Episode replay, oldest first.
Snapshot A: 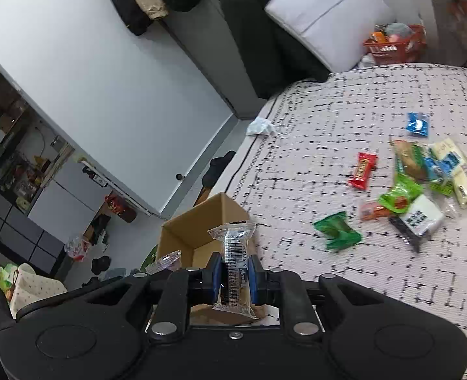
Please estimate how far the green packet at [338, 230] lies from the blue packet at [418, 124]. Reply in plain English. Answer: From the green packet at [338, 230] to the blue packet at [418, 124] it is 9.9 inches.
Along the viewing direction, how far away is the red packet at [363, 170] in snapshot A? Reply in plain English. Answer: From the lens, the red packet at [363, 170] in snapshot A is about 14.1 inches away.
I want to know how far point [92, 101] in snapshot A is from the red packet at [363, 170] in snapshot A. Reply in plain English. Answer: A string stretched from point [92, 101] in snapshot A to the red packet at [363, 170] in snapshot A would measure 54.0 inches.
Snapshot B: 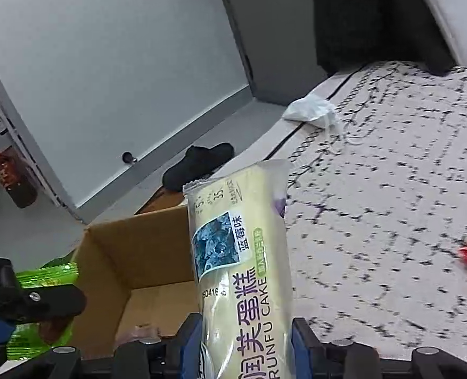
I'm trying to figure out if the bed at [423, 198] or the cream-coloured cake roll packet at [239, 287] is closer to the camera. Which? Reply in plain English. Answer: Of the bed at [423, 198] and the cream-coloured cake roll packet at [239, 287], the one in front from the camera's view is the cream-coloured cake roll packet.
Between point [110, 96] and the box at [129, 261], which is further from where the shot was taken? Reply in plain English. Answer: Checking the box at [129, 261] against point [110, 96], the farther from the camera turns out to be point [110, 96].
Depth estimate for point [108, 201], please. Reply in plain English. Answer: The z-distance from the camera to point [108, 201] is 57.4 inches.
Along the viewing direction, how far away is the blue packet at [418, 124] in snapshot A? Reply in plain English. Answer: The estimated depth of the blue packet at [418, 124] in snapshot A from the camera is 12.7 inches.
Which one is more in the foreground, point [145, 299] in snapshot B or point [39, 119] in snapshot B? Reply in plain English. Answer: For point [145, 299] in snapshot B versus point [39, 119] in snapshot B, closer to the camera is point [145, 299] in snapshot B.
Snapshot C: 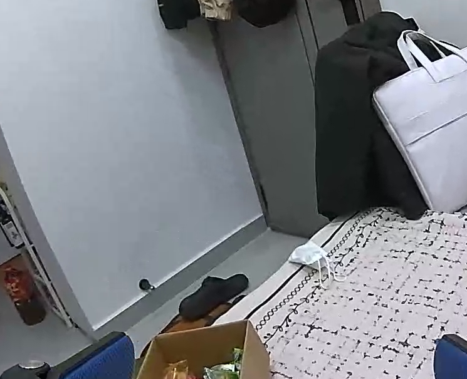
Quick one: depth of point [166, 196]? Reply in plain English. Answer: The z-distance from the camera to point [166, 196] is 71.3 inches.
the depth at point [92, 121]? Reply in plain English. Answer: In this image, the depth of point [92, 121] is roughly 62.6 inches.
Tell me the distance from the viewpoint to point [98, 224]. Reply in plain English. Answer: Point [98, 224] is at a depth of 64.3 inches.
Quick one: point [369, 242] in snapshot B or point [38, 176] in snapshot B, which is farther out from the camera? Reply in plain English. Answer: Of the pair point [38, 176] in snapshot B and point [369, 242] in snapshot B, the one farther out is point [38, 176] in snapshot B.
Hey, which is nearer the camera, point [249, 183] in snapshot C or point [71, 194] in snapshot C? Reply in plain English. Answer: In the depth comparison of point [249, 183] in snapshot C and point [71, 194] in snapshot C, the closer one is point [71, 194] in snapshot C.
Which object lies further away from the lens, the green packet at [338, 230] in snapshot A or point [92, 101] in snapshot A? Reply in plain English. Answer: Seen from the camera, of the green packet at [338, 230] in snapshot A and point [92, 101] in snapshot A the further one is point [92, 101] in snapshot A.
